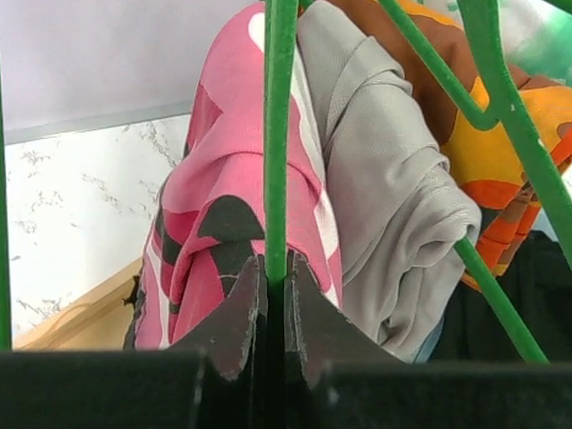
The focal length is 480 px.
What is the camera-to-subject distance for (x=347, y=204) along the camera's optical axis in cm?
27.6

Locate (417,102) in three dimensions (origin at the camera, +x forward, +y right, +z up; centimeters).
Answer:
(30.1, 8.3, 7.0)

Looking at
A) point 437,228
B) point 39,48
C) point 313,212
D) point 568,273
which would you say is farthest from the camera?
point 39,48

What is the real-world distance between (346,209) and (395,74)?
0.282 ft

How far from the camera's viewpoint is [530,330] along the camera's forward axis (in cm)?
49.6

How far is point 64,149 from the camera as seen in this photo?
66.2 cm

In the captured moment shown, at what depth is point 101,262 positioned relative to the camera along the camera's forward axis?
0.598m

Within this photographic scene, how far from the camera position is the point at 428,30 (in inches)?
11.71

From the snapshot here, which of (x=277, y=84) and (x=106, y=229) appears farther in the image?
(x=106, y=229)

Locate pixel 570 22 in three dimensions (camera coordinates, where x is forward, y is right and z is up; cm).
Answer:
(31.4, 18.8, 12.7)

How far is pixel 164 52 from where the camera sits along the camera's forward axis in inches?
25.16

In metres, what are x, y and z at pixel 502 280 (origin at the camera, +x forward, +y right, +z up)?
(0.523, 0.235, -0.072)

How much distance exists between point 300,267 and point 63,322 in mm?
465

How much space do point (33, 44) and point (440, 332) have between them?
57.7 centimetres

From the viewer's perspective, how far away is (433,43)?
0.964 feet

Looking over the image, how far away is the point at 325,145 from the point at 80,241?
0.437 m

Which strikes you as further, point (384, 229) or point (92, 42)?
point (92, 42)

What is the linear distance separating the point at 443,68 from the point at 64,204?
1.732 feet

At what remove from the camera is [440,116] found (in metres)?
0.294

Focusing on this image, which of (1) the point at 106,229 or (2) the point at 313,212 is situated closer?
(2) the point at 313,212

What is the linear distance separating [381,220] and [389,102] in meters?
0.067

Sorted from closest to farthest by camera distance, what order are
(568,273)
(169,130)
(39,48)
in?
(568,273) < (39,48) < (169,130)

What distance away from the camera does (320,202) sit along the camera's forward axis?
0.775 feet
